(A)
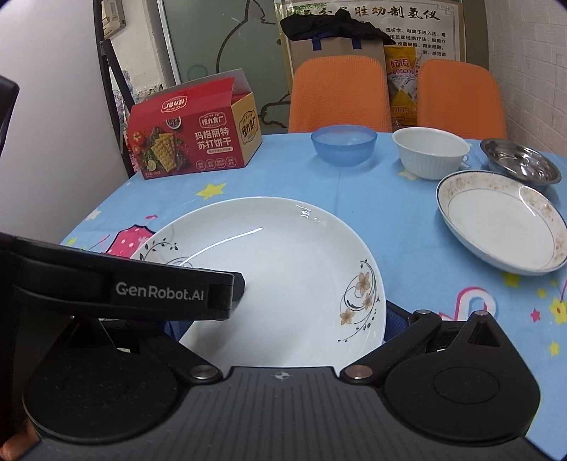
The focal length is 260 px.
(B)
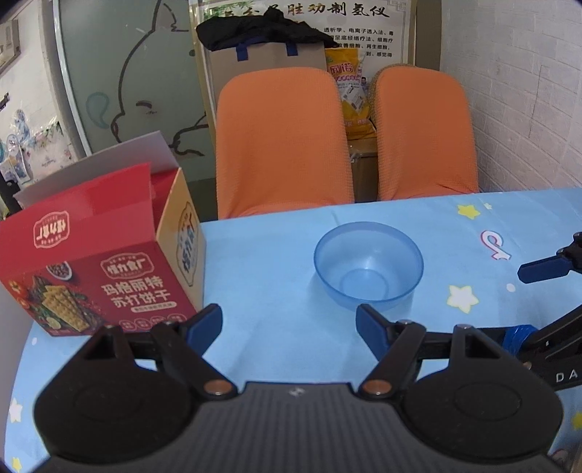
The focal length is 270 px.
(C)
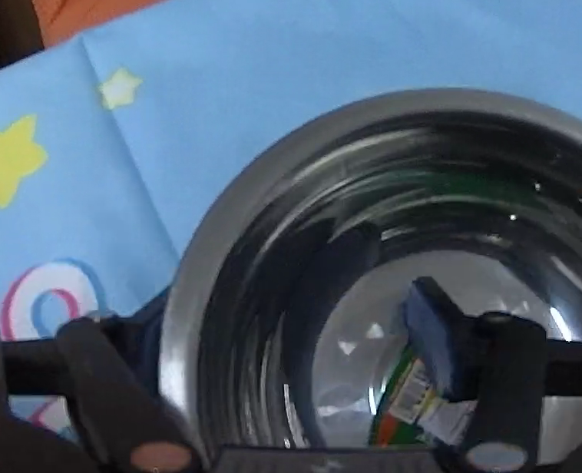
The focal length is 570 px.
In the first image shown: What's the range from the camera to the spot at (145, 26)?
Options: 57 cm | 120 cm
120 cm
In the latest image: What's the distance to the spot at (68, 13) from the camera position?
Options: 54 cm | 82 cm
54 cm
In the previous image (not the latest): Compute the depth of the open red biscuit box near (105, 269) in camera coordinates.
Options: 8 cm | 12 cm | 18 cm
18 cm
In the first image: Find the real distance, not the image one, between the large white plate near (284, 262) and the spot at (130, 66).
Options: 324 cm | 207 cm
207 cm
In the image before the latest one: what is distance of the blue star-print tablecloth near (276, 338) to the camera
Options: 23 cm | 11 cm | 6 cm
23 cm
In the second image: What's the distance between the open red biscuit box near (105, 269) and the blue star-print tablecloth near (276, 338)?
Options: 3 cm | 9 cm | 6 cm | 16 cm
16 cm
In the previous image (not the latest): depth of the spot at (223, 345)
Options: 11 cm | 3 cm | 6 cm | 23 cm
23 cm
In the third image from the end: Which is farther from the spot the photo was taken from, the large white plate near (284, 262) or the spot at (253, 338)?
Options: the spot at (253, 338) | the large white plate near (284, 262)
the large white plate near (284, 262)
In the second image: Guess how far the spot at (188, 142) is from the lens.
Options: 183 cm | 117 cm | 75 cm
117 cm
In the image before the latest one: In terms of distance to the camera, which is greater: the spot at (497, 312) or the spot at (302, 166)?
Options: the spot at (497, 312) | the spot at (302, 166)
the spot at (302, 166)
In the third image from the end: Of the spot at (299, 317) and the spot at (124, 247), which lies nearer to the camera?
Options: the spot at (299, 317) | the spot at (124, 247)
the spot at (299, 317)
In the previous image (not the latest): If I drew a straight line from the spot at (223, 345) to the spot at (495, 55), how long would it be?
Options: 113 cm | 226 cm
113 cm
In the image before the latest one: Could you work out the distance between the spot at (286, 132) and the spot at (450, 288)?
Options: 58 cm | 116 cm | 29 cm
58 cm
